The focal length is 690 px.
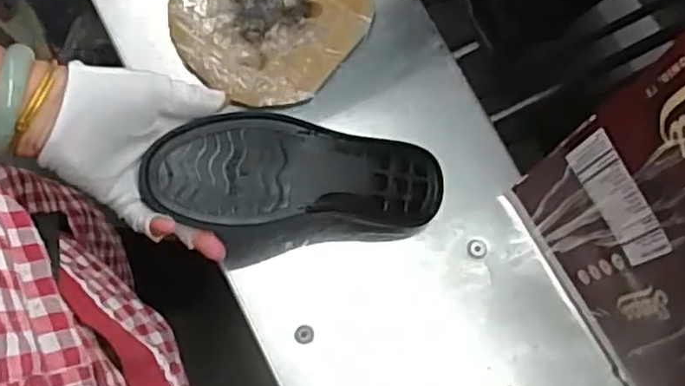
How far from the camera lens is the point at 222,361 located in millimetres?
1257

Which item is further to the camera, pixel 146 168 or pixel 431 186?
pixel 431 186

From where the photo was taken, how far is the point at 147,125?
0.426 meters

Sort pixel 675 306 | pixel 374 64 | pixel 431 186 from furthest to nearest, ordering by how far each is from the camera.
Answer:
pixel 374 64, pixel 431 186, pixel 675 306

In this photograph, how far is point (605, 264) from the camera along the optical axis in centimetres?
47.6

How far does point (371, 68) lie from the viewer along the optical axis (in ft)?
1.955

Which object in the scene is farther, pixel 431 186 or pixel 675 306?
pixel 431 186

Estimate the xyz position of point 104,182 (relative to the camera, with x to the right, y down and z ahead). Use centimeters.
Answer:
(-15.3, -0.6, 42.5)

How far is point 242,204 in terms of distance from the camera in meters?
0.459

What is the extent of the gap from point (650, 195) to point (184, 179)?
0.278m

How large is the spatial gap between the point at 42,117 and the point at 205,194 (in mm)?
113

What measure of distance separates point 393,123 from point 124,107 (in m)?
0.248

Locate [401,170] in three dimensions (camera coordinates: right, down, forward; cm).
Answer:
(4.0, -1.5, 51.0)

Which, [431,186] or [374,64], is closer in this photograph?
[431,186]

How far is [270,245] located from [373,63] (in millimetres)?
180

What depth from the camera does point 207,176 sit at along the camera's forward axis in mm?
453

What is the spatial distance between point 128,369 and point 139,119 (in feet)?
0.507

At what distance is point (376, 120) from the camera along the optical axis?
0.591 meters

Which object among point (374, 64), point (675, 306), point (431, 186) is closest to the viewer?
point (675, 306)

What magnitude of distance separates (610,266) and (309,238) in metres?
0.213

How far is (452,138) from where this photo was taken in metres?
0.581

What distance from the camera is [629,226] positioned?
0.436 meters

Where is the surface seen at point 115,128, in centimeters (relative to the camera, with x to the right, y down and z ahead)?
(-14.2, -4.0, 41.7)
